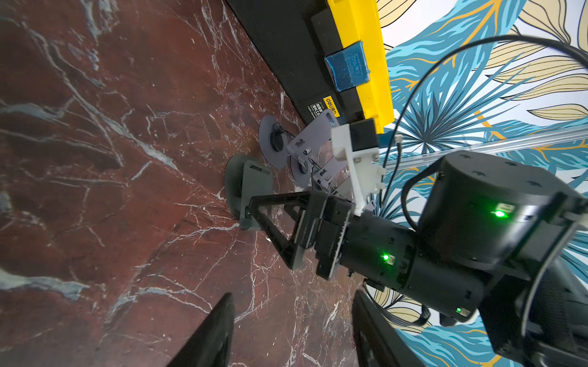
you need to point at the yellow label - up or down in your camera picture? Up
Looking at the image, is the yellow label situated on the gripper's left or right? Right
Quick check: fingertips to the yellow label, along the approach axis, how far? 363mm
